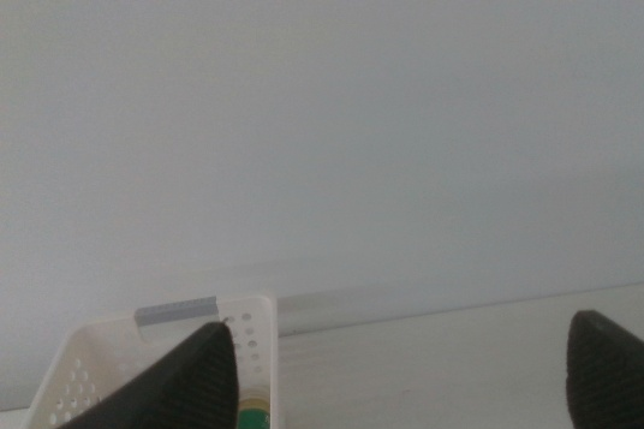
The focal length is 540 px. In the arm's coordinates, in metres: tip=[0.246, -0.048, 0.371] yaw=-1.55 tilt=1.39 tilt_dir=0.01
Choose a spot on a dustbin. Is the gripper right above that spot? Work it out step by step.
Dustbin: pixel (258, 331)
Going straight down, the gripper lands: below the image
Offset right in the image ≈ -0.130 m
Offset up in the image ≈ 0.309 m
Image right, in the arm's axes = (cos(yaw), sin(yaw)) = (cos(-1.55), sin(-1.55)) = (0.021, -1.000)
Image up, in the arm's axes = (-sin(yaw), cos(yaw)) = (1.000, 0.021)
Move = offset right × image right + offset up × image up = -0.130 × (0.021, -1.000) + 0.309 × (1.000, 0.021) = (0.306, 0.136) m
Goal = tip + move = (0.246, -0.048) + (0.306, 0.136) = (0.552, 0.088) m
Length of the move = √(0.306² + 0.136²) = 0.335 m
Lined up (within 0.02 m)? 0.335 ≥ 0.02, so no
